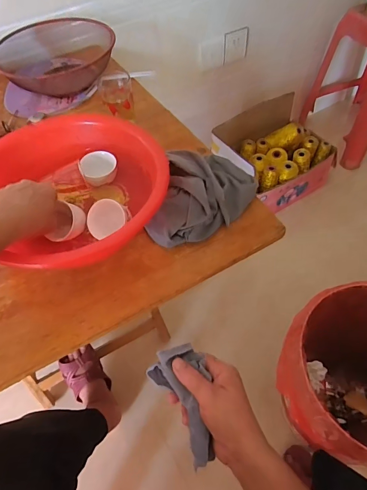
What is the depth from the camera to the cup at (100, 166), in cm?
50.5
